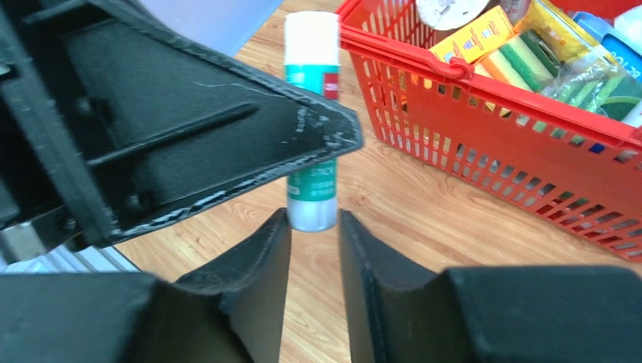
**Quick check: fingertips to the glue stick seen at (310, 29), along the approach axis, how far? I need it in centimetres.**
2.0 centimetres.

